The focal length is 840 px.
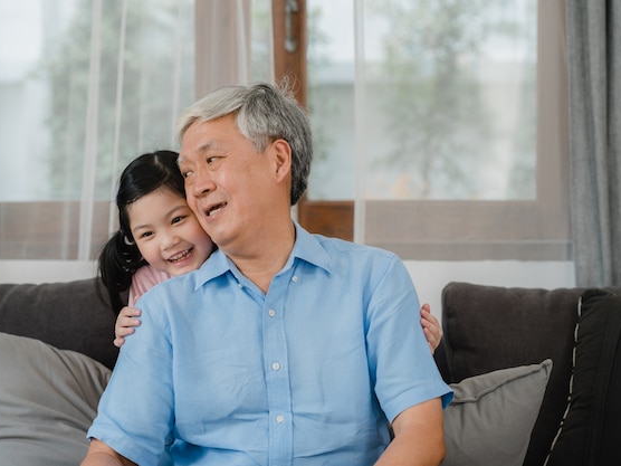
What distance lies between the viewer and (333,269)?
169 centimetres

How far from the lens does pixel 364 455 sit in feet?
5.35

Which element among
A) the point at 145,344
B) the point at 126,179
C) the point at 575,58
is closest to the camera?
the point at 145,344

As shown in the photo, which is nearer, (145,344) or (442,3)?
(145,344)

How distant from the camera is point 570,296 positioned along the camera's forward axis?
2.26m

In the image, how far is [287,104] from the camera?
1730mm

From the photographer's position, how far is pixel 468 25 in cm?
265

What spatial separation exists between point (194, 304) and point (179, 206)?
35 cm

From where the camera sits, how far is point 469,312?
2253mm

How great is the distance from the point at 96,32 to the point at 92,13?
0.25 ft

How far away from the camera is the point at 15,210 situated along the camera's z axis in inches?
107

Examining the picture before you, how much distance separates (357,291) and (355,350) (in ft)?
0.38

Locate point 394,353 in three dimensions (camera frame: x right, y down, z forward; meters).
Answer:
(0.16, 0.23, 1.61)

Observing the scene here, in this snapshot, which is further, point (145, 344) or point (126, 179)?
point (126, 179)

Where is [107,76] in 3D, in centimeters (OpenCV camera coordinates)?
(-65, -50, 269)

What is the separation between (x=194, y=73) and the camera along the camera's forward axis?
8.70 ft

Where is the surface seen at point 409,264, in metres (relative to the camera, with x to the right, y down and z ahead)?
(0.31, 0.10, 2.62)

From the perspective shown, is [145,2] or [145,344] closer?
[145,344]

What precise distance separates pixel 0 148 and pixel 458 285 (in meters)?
1.54

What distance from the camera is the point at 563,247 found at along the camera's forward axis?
2.63m

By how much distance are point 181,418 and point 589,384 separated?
3.40ft

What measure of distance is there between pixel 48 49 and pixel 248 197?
1401 mm

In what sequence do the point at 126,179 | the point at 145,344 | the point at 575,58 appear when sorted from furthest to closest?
1. the point at 575,58
2. the point at 126,179
3. the point at 145,344
